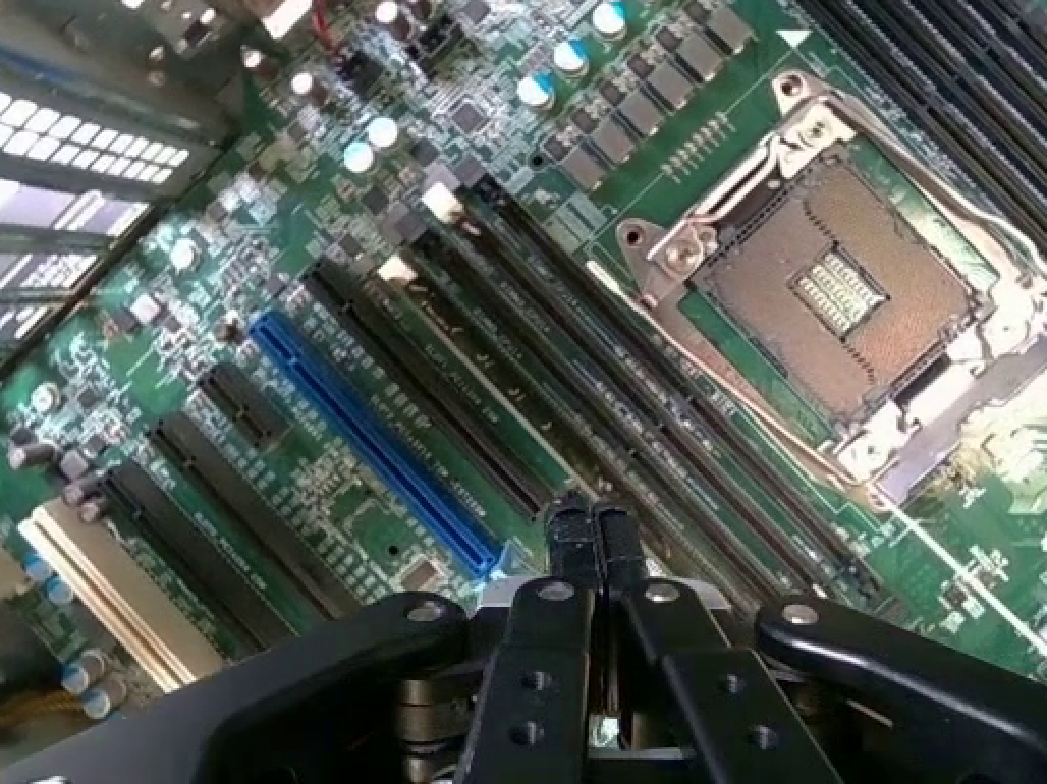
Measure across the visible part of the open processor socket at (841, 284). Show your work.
True span ≈ 8.4 cm
Endpoints: (732, 171), (966, 414)
Span in pixels = sqrt((966 - 732)^2 + (414 - 171)^2) = 337 px
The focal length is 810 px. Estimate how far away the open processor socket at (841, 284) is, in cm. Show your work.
Distance from the camera = focal length * true span / span in pixels = 810 * 8.4 / 337 = 20.2 cm
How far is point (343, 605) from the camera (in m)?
0.216
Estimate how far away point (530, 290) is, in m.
0.209
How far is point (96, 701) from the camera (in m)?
0.219
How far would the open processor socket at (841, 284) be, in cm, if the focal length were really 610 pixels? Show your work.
Distance from the camera = focal length * true span / span in pixels = 610 * 8.4 / 337 = 15.2 cm
